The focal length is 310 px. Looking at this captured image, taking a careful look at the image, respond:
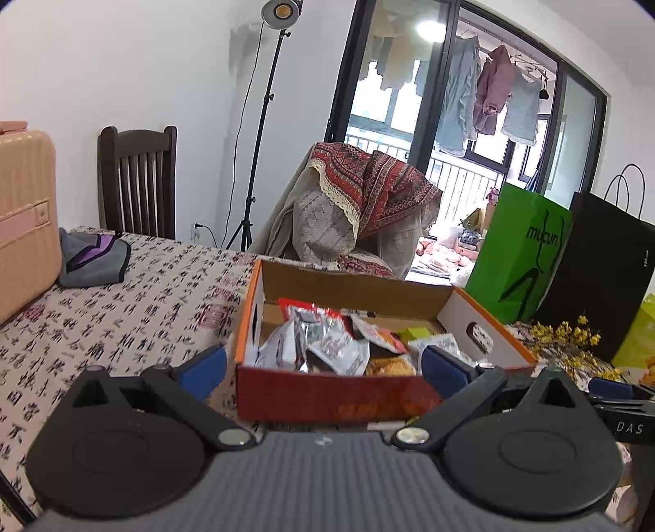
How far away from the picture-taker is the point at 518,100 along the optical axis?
2.173 m

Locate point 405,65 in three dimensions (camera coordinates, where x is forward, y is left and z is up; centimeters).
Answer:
(224.8, -73.4, 188.3)

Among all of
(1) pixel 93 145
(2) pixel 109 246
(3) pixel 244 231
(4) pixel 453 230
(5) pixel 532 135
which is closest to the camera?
(2) pixel 109 246

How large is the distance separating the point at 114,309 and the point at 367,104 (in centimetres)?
279.3

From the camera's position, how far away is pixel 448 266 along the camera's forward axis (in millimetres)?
3074

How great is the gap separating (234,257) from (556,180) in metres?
3.155

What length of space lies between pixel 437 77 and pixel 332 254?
1.519m

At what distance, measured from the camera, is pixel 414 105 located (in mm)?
2518

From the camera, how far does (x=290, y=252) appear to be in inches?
45.23

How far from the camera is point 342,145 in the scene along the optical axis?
113.2 centimetres

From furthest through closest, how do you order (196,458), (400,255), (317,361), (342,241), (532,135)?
(532,135) > (400,255) > (342,241) > (317,361) > (196,458)

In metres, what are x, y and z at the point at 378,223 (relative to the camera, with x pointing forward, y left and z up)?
(1.080, -0.193, 0.176)

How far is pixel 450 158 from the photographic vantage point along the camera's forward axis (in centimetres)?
336.0

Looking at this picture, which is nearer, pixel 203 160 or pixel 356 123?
pixel 203 160

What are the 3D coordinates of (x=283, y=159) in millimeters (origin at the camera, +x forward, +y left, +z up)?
(1641, 233, 639)

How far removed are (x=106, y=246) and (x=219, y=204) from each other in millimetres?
1310

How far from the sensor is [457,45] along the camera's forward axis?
6.384ft

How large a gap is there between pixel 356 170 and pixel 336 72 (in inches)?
37.84

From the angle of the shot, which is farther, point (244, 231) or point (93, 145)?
point (244, 231)

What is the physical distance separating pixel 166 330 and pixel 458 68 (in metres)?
2.805

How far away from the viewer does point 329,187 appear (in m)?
1.061

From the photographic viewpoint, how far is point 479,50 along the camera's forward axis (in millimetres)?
2039

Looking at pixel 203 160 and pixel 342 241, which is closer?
pixel 342 241
